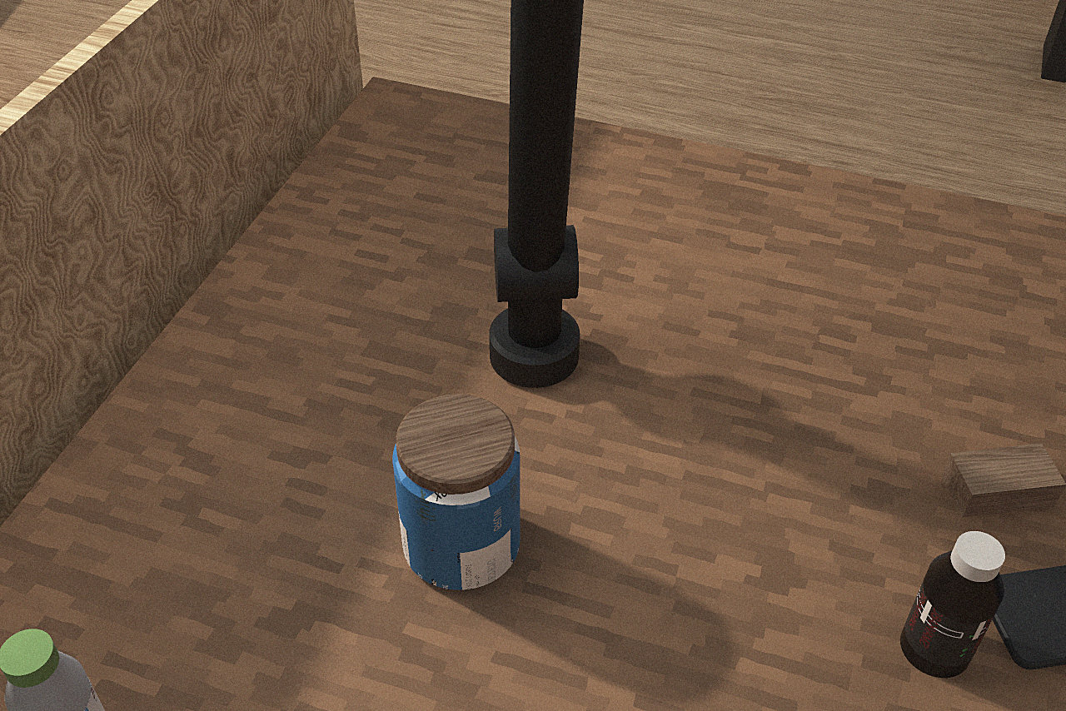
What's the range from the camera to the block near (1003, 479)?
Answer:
89.3 centimetres
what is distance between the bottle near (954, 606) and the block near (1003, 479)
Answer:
17.9 centimetres
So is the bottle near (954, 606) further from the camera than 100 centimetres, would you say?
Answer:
No
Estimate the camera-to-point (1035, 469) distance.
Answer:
90.1 centimetres
